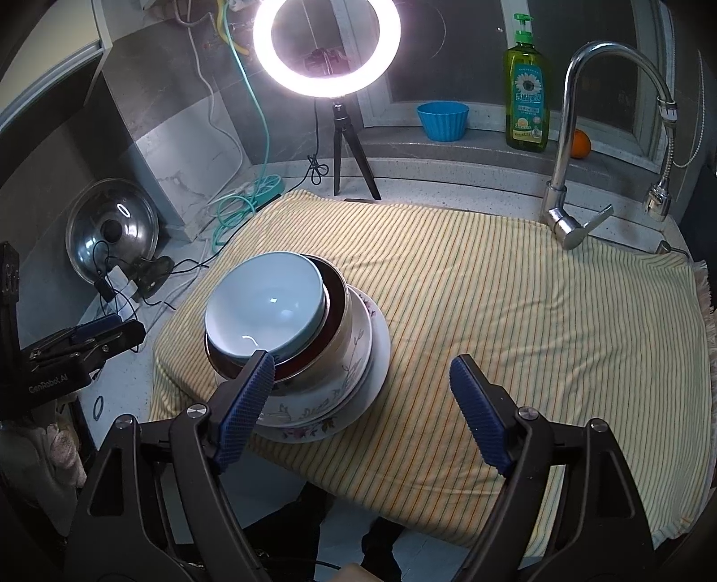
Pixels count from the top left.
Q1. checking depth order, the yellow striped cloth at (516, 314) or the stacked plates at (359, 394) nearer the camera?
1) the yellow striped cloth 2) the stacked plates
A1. 2)

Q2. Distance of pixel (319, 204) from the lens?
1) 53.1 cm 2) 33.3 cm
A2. 1)

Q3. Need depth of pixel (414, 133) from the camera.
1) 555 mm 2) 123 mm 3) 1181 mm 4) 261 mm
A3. 1)

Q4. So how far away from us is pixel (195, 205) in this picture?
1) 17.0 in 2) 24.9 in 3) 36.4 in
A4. 2)

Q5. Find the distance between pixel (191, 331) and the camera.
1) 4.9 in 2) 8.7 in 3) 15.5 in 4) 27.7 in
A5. 3)

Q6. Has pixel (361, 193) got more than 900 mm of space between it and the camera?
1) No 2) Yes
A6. 1)

